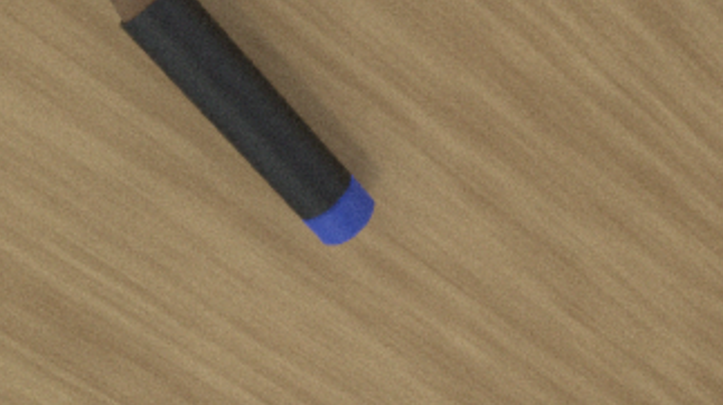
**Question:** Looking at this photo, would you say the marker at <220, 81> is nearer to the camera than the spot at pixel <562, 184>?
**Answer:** Yes.

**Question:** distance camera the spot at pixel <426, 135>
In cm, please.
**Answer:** 24 cm.

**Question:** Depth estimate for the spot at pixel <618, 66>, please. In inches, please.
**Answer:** 9 in.

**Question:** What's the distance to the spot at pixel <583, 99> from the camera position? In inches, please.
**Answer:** 10 in.

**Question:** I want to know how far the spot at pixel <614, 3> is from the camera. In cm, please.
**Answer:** 23 cm.

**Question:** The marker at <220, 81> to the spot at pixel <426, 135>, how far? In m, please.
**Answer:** 0.06 m.

